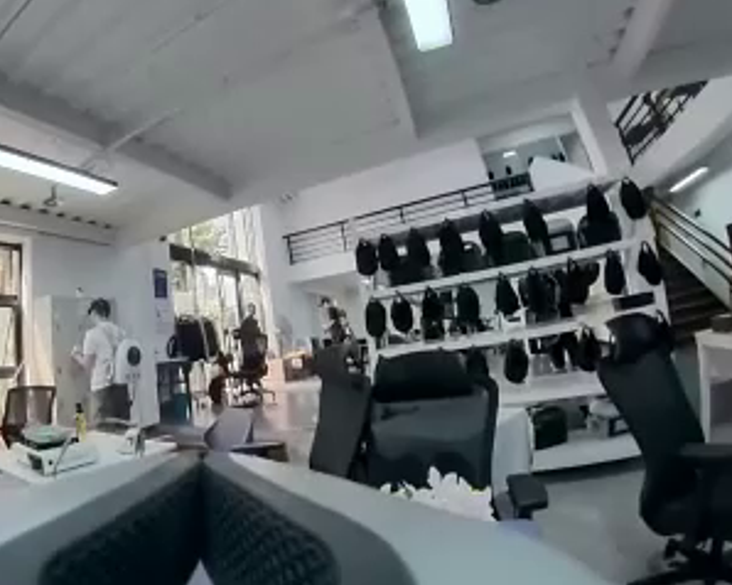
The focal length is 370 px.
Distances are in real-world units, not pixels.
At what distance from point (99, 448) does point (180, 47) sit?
219.3 centimetres

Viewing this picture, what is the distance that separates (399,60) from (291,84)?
75.9 centimetres

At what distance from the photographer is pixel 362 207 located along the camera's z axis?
771.8 centimetres

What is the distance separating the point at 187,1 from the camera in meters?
1.399

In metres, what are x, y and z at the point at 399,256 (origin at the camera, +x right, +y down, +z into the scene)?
(0.234, -0.246, 2.712)

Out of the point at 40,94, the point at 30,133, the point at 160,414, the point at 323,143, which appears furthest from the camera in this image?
the point at 160,414

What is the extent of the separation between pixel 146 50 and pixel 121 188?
1.876 metres

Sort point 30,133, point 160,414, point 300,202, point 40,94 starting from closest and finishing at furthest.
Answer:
point 40,94, point 30,133, point 160,414, point 300,202

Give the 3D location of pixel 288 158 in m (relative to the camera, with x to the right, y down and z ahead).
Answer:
(-0.679, -1.283, 3.398)

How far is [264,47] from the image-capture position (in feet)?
6.295

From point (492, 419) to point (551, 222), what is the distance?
70.47 inches

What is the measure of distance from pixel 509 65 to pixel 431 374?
252.9 cm

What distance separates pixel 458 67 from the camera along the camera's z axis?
262.5 centimetres

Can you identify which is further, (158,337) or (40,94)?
(158,337)

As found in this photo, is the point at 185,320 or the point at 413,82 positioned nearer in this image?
the point at 413,82

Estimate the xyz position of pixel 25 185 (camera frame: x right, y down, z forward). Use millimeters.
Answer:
(-3077, -1039, 2379)

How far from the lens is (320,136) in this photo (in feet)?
10.331

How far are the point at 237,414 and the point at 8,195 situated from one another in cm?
321.4

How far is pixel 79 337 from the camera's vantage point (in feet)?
9.953

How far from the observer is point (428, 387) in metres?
1.430

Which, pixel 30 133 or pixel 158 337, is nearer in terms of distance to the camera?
pixel 30 133

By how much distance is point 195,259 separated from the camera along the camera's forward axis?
14.939 ft

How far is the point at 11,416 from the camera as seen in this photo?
2046mm
